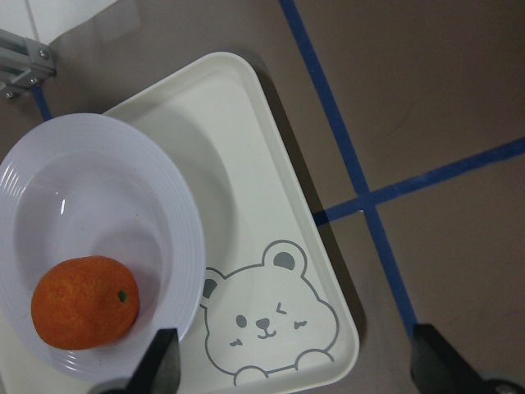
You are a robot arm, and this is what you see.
To be level with the tray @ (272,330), the gripper must still advance 5.3 inches.
The separation between the fingertips and the orange measures 7.4 inches.
The vertical component of the plate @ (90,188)'s offset from the gripper axis, in the wrist image, is 1.8 inches up.
For alignment with the plate, the direction of travel is left.
From the lens, the plate is about 13.3 inches away.
